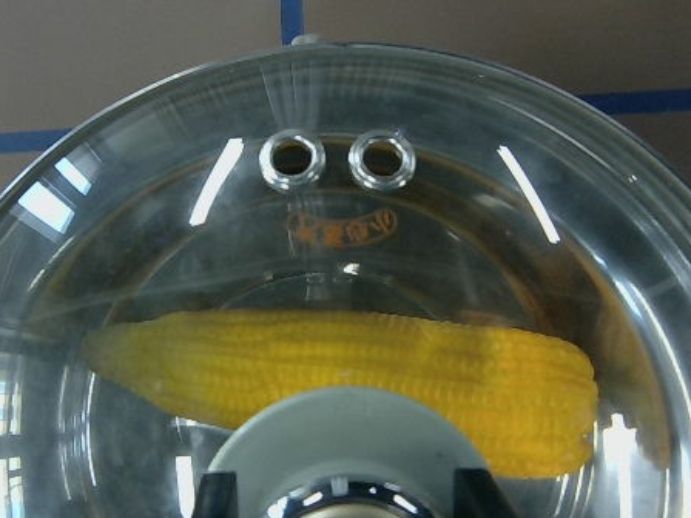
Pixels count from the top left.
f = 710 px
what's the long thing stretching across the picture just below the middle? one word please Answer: corn
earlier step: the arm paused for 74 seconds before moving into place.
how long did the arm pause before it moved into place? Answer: it paused for 74 seconds.
which one closer to camera, pixel (321, 433) or pixel (207, 278)? Answer: pixel (321, 433)
the depth at the corn located at (380, 363)? Answer: ~9.3 inches
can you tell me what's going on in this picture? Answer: a round clear lid with a pale knob is seen from above, with an ear of yellow corn visible underneath it and dark gripper tips at the bottom edge.
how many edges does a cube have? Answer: a cube has 12 edges.
How much is the distance from pixel (71, 216) to the corn located at (380, 363)? Answer: ~4.3 inches
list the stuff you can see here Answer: an ear of corn, a clear lid with a knob and two metal-rimmed holes, dark gripper tips, and blue lines on a brown surface.
